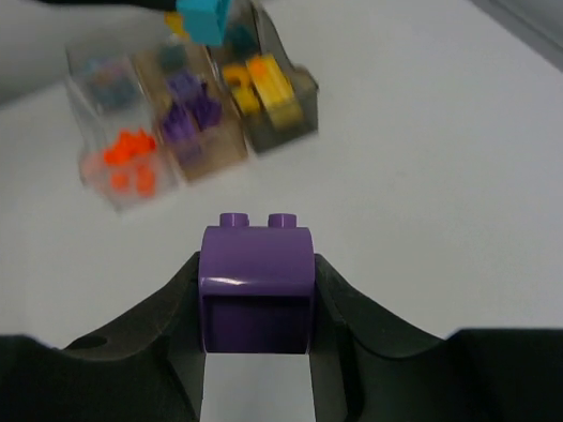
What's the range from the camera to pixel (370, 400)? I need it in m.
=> 0.060 m
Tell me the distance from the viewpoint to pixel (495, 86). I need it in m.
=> 0.459 m
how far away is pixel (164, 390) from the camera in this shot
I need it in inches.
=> 2.9 in
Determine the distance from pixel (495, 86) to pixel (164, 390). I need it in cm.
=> 48.9 cm
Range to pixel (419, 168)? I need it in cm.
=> 41.7 cm
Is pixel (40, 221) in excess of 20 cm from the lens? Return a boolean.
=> True
